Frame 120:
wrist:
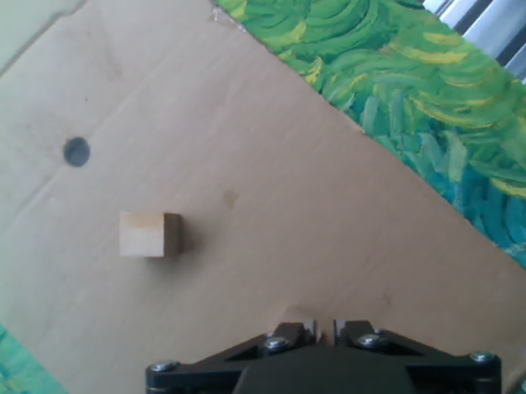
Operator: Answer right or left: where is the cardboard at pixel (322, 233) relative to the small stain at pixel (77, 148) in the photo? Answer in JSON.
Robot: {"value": "right"}
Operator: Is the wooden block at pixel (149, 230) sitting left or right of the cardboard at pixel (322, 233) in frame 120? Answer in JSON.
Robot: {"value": "left"}
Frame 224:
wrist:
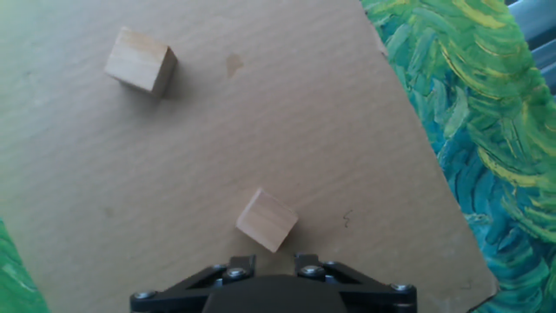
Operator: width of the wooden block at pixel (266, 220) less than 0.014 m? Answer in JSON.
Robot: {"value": false}
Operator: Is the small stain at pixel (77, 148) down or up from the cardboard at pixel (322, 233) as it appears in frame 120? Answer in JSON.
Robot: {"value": "up"}
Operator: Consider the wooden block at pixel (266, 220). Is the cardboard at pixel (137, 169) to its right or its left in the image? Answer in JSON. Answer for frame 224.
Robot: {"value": "left"}
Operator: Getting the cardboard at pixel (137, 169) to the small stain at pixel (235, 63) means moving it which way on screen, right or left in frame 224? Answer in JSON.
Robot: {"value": "right"}
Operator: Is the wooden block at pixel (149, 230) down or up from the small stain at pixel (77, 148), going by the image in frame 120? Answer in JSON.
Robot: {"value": "down"}
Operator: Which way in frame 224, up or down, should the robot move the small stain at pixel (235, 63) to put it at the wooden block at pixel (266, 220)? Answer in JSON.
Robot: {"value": "down"}
